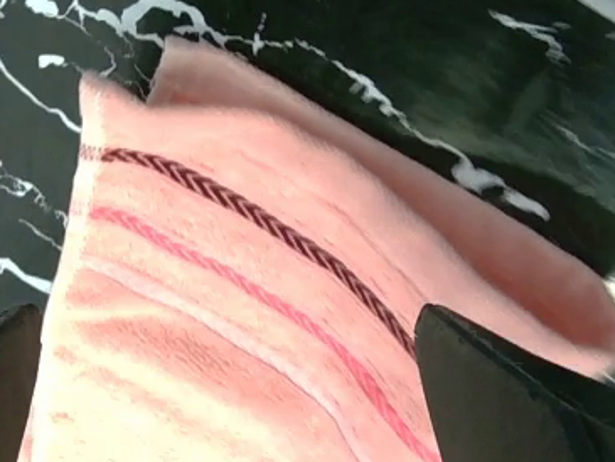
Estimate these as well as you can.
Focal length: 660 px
[INFO] nearest to cam (the point at (x=204, y=412)|the point at (x=262, y=63)): The point at (x=262, y=63)
[INFO] Euclidean distance the point at (x=263, y=410) to the point at (x=270, y=294): 0.065m
[INFO] the point at (x=270, y=294) distance to camera: 0.231m
[INFO] range the point at (x=204, y=412) to the point at (x=422, y=302): 0.135m
[INFO] closer: the point at (x=283, y=103) or the point at (x=263, y=410): The point at (x=283, y=103)
[INFO] camera-nearest of the point at (x=496, y=385) and the point at (x=422, y=302): The point at (x=496, y=385)
